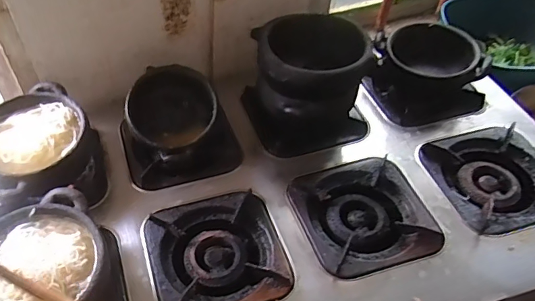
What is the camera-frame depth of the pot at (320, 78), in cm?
70.8
